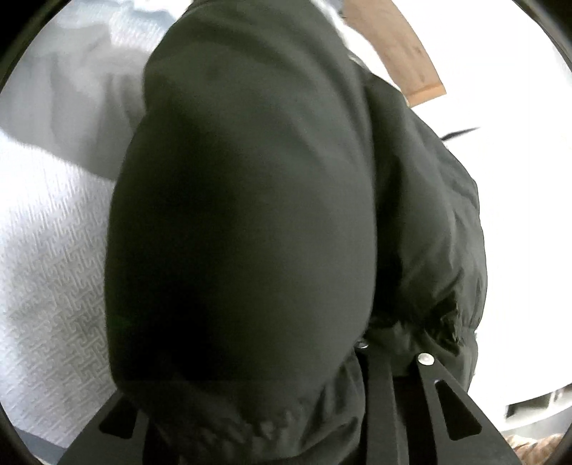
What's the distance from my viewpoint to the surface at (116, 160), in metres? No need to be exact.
0.12 metres.
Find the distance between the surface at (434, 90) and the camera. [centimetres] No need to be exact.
105 centimetres.
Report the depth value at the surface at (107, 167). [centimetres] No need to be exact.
11 centimetres.
